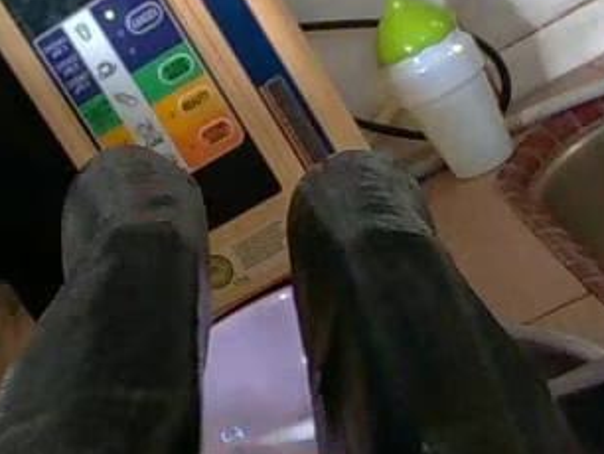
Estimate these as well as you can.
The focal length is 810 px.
[request] Pixel (54,75) and pixel (113,401): which of them is farther from the lens?
[reply] Pixel (54,75)
[request] farther from camera: pixel (152,409) than pixel (198,107)? Return a boolean.
[reply] False
[request] For this image, determine the depth of pixel (470,320). Roughly is fine.
[reply] Around 7cm
[request] Tell me the distance from the viewpoint to pixel (589,113). Roughly is fine.
[reply] Around 49cm
